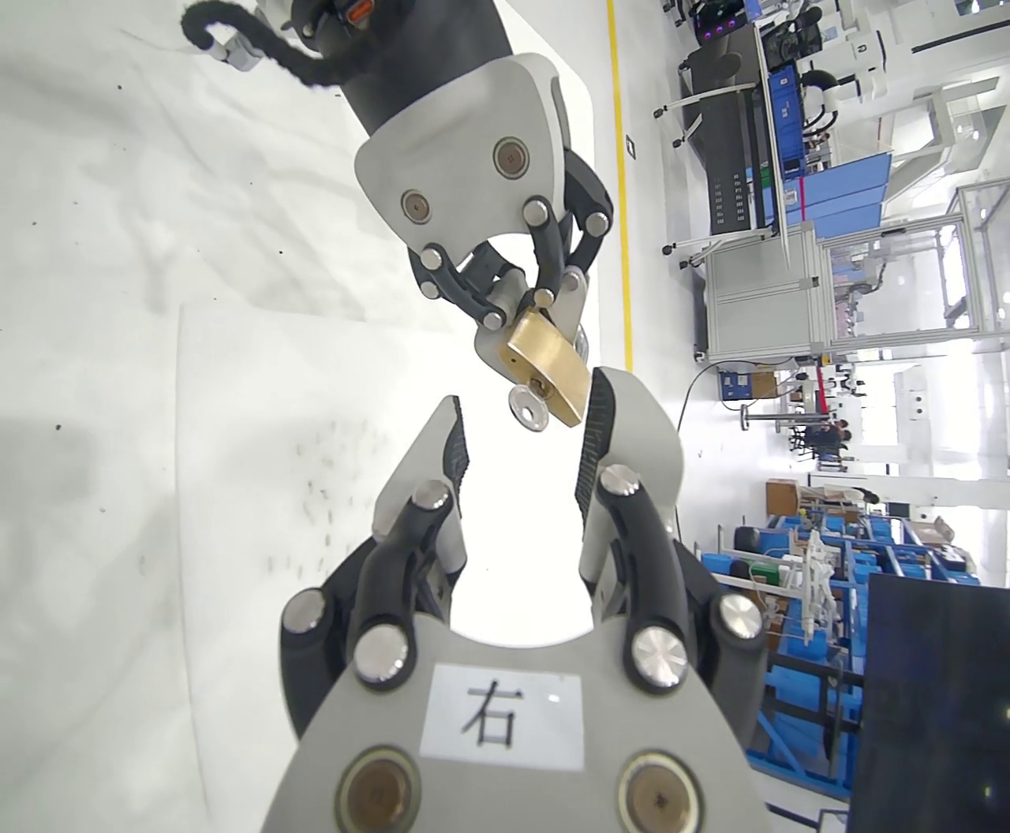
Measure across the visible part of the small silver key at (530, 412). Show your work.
Actual size: about 2.0 cm
Opposite edges: (509, 391), (546, 427)
Size in the image = sqrt((546 - 509)^2 + (427 - 391)^2) = 52 px
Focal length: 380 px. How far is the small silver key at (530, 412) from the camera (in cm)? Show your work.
Distance from the camera = focal length * actual size / size in the image = 380 * 2.0 / 52 = 14.6 cm
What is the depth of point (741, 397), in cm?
338.8
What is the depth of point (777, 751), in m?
1.968
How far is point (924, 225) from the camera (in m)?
2.341
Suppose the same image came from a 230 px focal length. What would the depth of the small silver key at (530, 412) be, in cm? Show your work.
Distance from the camera = focal length * actual size / size in the image = 230 * 2.0 / 52 = 8.8 cm
